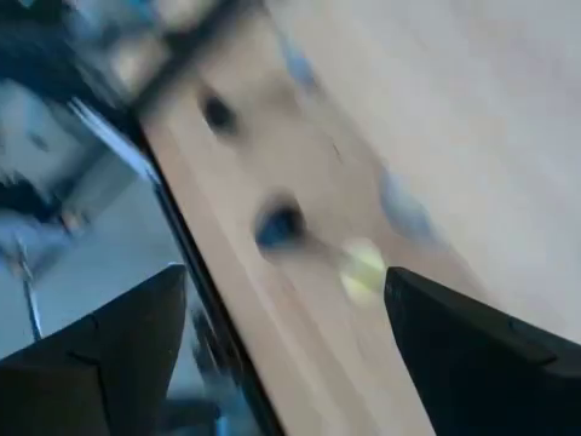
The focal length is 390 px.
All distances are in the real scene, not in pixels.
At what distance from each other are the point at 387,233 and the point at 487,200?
97 mm

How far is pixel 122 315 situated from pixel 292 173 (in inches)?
17.01

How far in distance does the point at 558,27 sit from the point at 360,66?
19.1 centimetres

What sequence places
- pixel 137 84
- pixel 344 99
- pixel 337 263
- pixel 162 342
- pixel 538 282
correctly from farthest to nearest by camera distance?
pixel 137 84
pixel 344 99
pixel 337 263
pixel 538 282
pixel 162 342

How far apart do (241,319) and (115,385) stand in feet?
1.445

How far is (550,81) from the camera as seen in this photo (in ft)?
1.255

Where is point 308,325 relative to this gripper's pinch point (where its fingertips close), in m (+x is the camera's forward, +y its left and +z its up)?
(0.335, -0.018, -0.102)

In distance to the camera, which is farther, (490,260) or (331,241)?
(331,241)

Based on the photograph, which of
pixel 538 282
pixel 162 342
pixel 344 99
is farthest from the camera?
pixel 344 99

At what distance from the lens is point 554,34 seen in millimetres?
389

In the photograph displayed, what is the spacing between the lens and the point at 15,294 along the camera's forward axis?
2.250 metres

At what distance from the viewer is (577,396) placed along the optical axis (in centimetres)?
5.5

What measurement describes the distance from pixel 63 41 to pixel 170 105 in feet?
0.590

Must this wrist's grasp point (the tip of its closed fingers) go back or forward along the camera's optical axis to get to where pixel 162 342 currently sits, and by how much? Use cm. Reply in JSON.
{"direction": "back", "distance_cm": 2.5}

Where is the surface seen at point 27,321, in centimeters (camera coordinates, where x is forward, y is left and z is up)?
(212.4, 151.6, -59.7)

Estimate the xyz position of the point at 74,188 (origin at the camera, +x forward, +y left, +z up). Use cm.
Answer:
(69.3, 40.1, 5.5)

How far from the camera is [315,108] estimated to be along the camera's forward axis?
19.68 inches

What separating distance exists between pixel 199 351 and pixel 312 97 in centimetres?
34.0

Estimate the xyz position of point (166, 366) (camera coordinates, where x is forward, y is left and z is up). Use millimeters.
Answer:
(89, 29, -34)

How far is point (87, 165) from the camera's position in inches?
27.04

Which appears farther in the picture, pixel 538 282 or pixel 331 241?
pixel 331 241

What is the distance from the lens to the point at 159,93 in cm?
64.2

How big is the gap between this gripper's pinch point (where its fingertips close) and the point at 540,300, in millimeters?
325

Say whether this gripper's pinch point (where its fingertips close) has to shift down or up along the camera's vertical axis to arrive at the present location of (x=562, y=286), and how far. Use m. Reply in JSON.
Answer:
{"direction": "down", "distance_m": 0.039}

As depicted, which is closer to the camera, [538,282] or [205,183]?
[538,282]

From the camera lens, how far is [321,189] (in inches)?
18.62

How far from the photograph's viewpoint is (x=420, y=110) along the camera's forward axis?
435 millimetres
